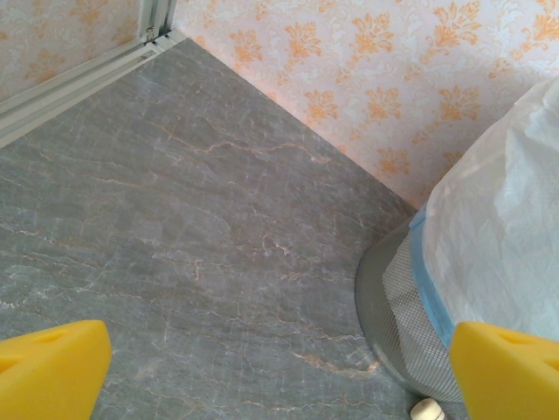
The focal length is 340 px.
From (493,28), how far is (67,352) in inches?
18.57

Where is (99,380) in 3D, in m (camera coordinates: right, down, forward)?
(-0.047, 0.045, 0.091)

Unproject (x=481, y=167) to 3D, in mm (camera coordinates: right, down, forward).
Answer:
(167, -35, 275)

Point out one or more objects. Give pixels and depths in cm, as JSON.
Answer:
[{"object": "bin", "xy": [396, 315], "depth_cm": 35.9}]

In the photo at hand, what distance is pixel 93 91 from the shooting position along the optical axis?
1.341ft

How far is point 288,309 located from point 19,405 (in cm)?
32.8

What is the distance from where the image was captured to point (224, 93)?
0.501m

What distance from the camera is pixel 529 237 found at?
0.742 feet

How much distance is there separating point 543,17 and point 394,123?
0.190 metres

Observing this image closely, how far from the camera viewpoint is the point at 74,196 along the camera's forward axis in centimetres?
34.0

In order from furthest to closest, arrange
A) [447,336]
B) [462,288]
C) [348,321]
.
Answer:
[348,321], [447,336], [462,288]

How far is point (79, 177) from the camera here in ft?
1.152

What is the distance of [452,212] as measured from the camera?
0.291m

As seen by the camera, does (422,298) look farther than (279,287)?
No

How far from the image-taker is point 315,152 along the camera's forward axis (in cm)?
52.1

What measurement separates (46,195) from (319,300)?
0.305 metres

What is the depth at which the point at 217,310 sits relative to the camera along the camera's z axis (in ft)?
1.131
